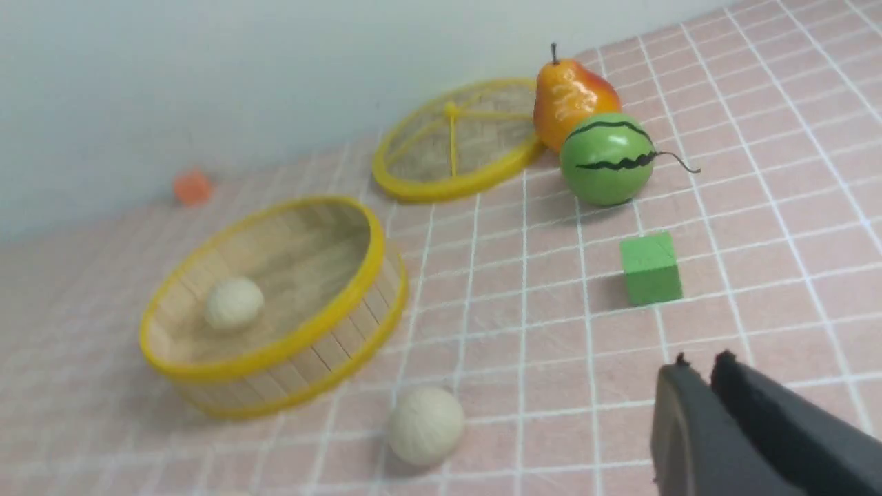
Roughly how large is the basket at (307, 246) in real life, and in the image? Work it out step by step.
True size: about 20.0 cm
Edge pixels: (165, 375), (389, 243)
Apparent size = sqrt((389 - 165)^2 + (375 - 243)^2) = 260 px
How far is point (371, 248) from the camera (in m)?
0.505
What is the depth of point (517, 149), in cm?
62.1
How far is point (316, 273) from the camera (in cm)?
57.7
